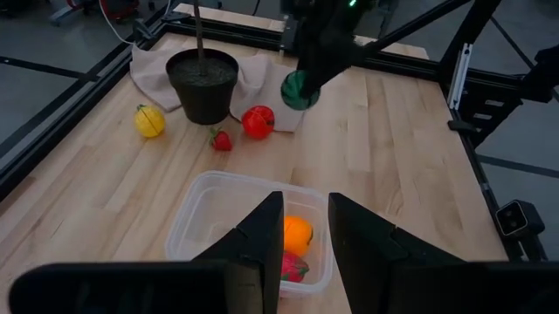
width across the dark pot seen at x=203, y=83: 10.8 centimetres
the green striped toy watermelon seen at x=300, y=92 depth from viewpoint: 42.1 centimetres
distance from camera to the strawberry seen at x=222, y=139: 47.7 centimetres
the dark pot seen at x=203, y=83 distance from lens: 46.8 centimetres
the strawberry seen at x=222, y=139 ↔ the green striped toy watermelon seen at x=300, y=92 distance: 15.4 centimetres
